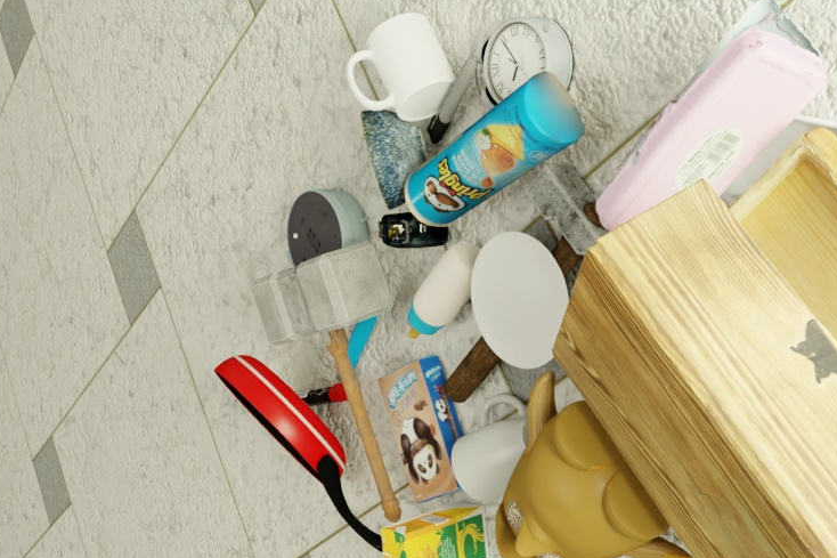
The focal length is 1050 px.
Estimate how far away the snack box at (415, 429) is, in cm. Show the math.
Opposite edges: (407, 364), (446, 493)
Real span across the line of sight ≈ 15.4 cm
Span in pixels = √((446 - 407)² + (493 - 364)²) = 135 px
Depth = focal length × real span / span in pixels = 1050 × 15.4 / 135 = 119.8 cm
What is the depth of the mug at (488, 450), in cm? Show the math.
Opposite edges: (515, 396), (468, 498)
Real span across the line of sight ≈ 11.6 cm
Span in pixels = √((515 - 468)² + (498 - 396)²) = 112 px
Depth = focal length × real span / span in pixels = 1050 × 11.6 / 112 = 108.8 cm
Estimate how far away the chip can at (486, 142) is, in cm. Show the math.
Opposite edges: (408, 206), (572, 98)
Real span across the line of sight ≈ 19.2 cm
Span in pixels = √((572 - 408)² + (206 - 98)²) = 196 px
Depth = focal length × real span / span in pixels = 1050 × 19.2 / 196 = 102.9 cm
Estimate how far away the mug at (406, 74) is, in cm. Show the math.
Opposite edges: (344, 72), (453, 72)
Real span across the line of sight ≈ 11.7 cm
Span in pixels = 453 - 344 = 109 px
Depth = focal length × real span / span in pixels = 1050 × 11.7 / 109 = 112.7 cm
